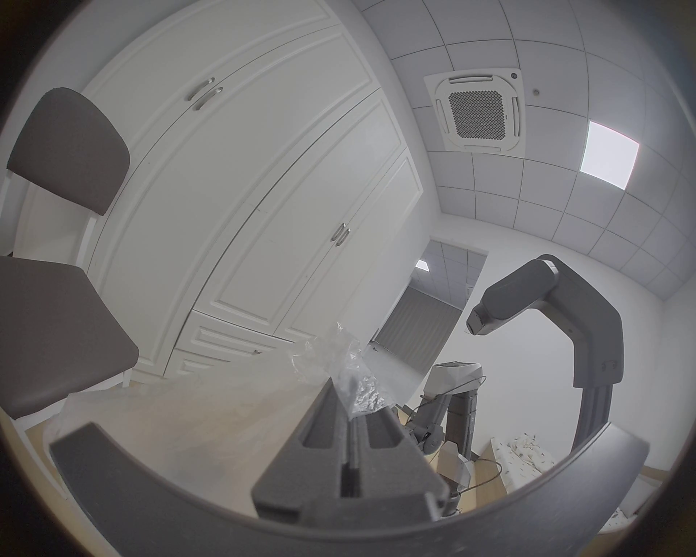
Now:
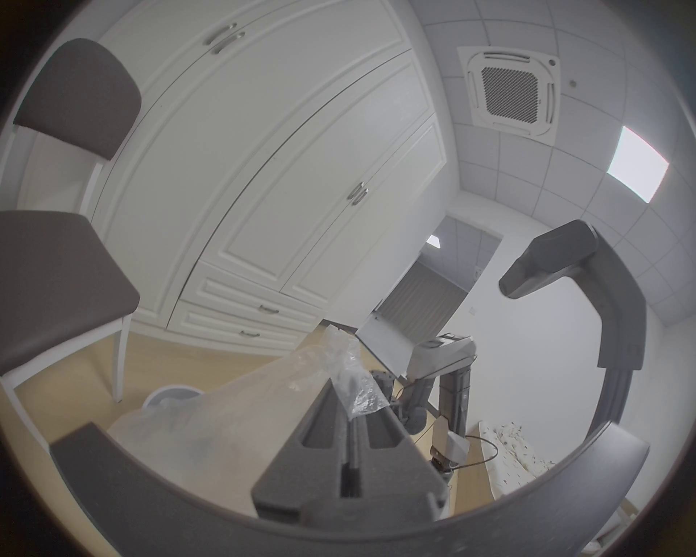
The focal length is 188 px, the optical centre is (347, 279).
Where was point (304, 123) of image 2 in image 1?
[284, 174]
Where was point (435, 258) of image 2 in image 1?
[426, 281]
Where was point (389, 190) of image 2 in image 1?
[371, 227]
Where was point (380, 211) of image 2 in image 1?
[364, 248]
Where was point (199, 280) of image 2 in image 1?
[193, 329]
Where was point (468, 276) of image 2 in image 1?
[460, 295]
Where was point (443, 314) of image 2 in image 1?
[442, 336]
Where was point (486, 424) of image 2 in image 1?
[498, 440]
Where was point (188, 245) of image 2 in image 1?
[181, 296]
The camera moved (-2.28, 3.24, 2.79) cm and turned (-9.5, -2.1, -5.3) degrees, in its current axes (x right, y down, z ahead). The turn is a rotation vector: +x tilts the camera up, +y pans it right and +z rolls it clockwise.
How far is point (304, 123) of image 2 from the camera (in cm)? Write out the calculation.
Match in image 1: (284, 174)
Lens distortion: too large to triangulate
Depth ≈ 52.8 cm
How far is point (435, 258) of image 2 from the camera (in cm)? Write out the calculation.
Match in image 1: (426, 281)
Lens distortion: small
With the camera's turn undone = (426, 281) rotated by (9.5, 2.1, 5.3) degrees = (436, 257)
Disparity in x = 436 − 435 = 1 px, too small to triangulate
Depth ≈ 587.4 cm
